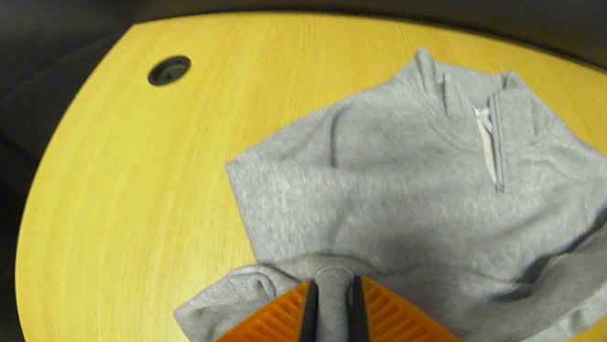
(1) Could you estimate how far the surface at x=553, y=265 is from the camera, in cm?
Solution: 13.2 cm.
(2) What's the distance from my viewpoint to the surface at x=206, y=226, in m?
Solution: 0.201 m or so.
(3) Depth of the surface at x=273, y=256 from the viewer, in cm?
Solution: I'd estimate 17.6 cm.
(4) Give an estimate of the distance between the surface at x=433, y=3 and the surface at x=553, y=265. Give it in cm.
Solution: Somewhere around 34.4 cm.
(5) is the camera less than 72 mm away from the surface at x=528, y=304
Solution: No.
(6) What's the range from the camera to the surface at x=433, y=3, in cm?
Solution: 27.7 cm or so.
